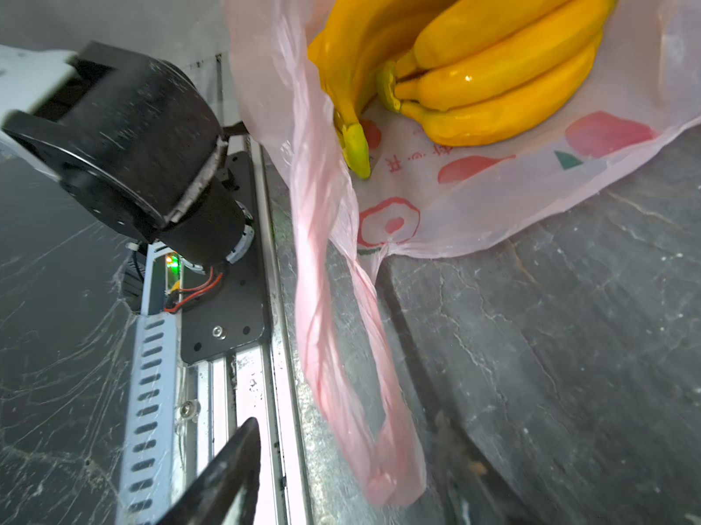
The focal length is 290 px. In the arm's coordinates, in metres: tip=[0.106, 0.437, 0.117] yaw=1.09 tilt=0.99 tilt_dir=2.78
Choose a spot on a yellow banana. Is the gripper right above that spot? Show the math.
Yellow banana: pixel (487, 123)
Going straight down, the gripper lands at: (383, 437)
Error right in the image: about 0.097 m
Error up in the image: about 0.211 m
Image right, in the arm's axes = (cos(yaw), sin(yaw)) = (cos(1.09), sin(1.09)) = (0.462, 0.887)
Image up, in the arm's axes = (-sin(yaw), cos(yaw)) = (-0.887, 0.462)
Move = error right * image right + error up * image up = 0.097 * (0.462, 0.887) + 0.211 * (-0.887, 0.462) = (-0.142, 0.184) m
Target = tip + move = (0.106, 0.437) + (-0.142, 0.184) = (-0.036, 0.621) m
Length of the move = sqrt((-0.142)^2 + 0.184^2) = 0.232 m
Lined up (within 0.02 m)? 0.232 >= 0.02, so no
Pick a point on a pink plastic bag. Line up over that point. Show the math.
Pink plastic bag: pixel (542, 173)
Going straight down, the gripper lands at: (383, 437)
Error right in the image: about 0.137 m
Error up in the image: about 0.175 m
Image right, in the arm's axes = (cos(yaw), sin(yaw)) = (cos(1.09), sin(1.09)) = (0.462, 0.887)
Image up, in the arm's axes = (-sin(yaw), cos(yaw)) = (-0.887, 0.462)
Move = error right * image right + error up * image up = 0.137 * (0.462, 0.887) + 0.175 * (-0.887, 0.462) = (-0.092, 0.202) m
Target = tip + move = (0.106, 0.437) + (-0.092, 0.202) = (0.014, 0.639) m
Length of the move = sqrt((-0.092)^2 + 0.202^2) = 0.222 m
Already lined up (within 0.02 m)? 0.222 >= 0.02, so no
